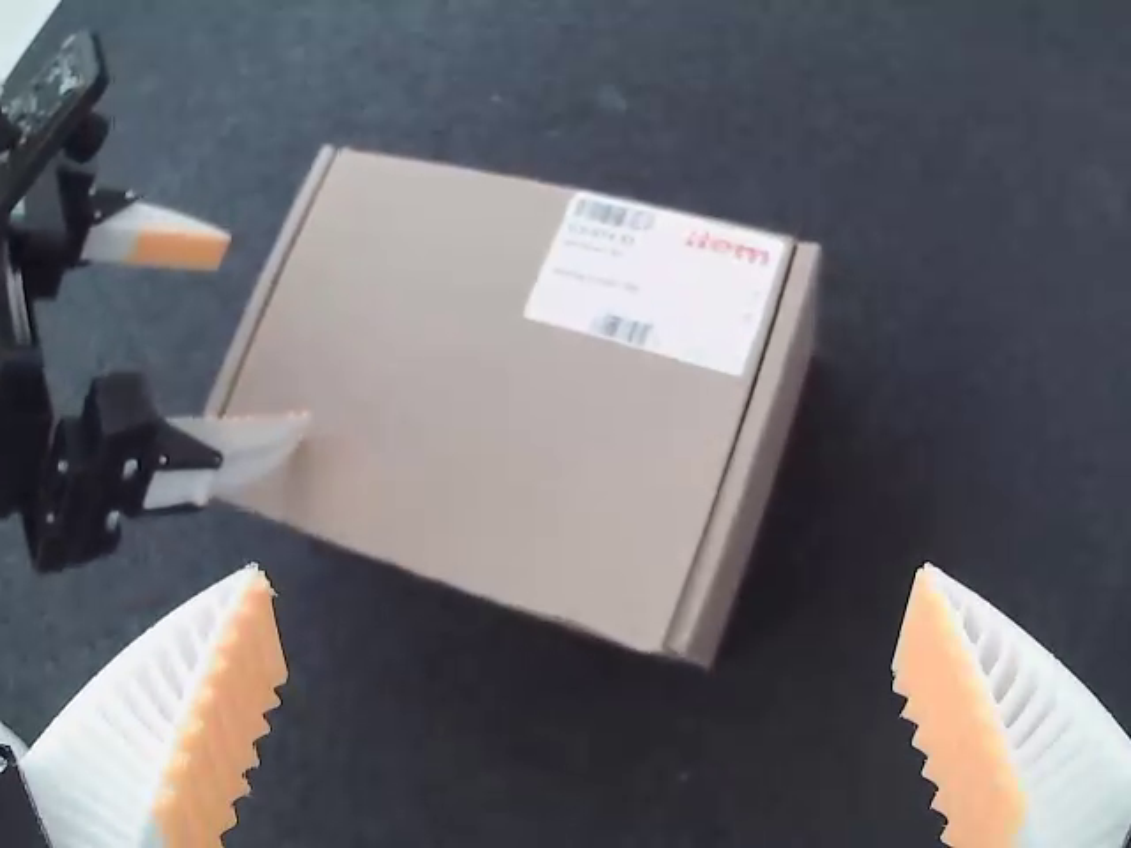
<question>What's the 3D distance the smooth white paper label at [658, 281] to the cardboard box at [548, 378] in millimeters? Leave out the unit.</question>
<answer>43</answer>
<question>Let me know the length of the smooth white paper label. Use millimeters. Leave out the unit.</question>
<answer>69</answer>
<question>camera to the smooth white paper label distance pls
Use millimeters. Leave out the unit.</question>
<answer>283</answer>
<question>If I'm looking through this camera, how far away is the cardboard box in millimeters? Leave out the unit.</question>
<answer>283</answer>
